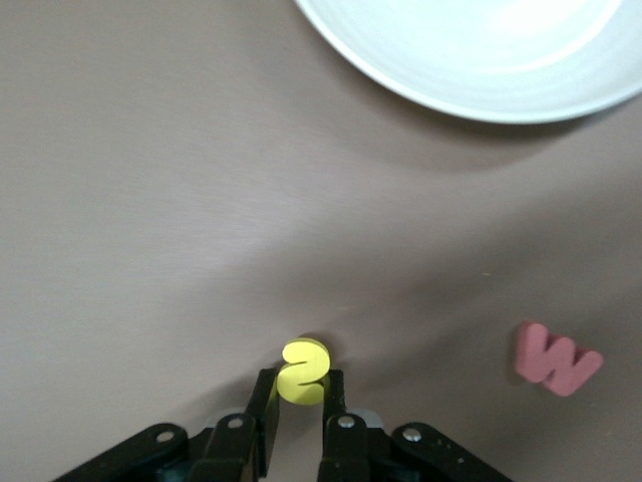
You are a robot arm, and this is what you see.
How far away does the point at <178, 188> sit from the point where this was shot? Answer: 6.7 in
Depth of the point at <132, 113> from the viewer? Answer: 6.6 in
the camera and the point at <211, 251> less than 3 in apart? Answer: Nope
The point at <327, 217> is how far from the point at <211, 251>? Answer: 2.1 in
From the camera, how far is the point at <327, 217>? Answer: 6.7 in
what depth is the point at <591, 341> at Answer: 6.8 in
